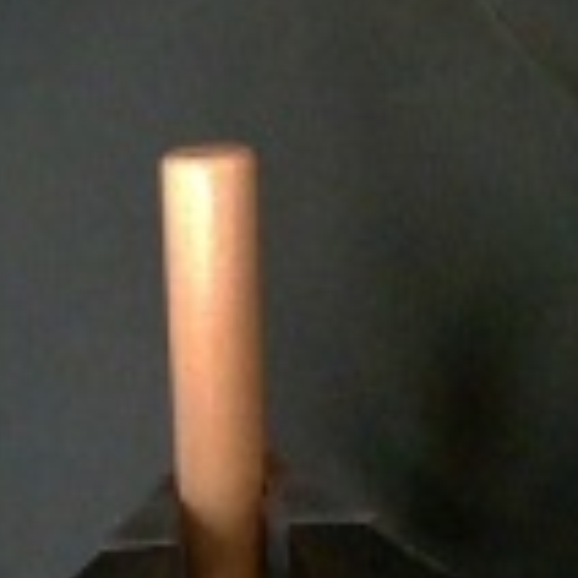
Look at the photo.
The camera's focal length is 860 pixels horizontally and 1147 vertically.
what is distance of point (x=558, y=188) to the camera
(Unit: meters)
0.193
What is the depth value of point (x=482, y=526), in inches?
7.5
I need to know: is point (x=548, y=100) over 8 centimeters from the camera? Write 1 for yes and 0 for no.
1
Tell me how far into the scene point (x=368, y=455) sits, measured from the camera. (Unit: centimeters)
19.6
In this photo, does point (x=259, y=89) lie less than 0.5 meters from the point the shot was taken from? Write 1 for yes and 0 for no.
1
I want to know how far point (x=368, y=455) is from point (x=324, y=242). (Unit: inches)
1.5
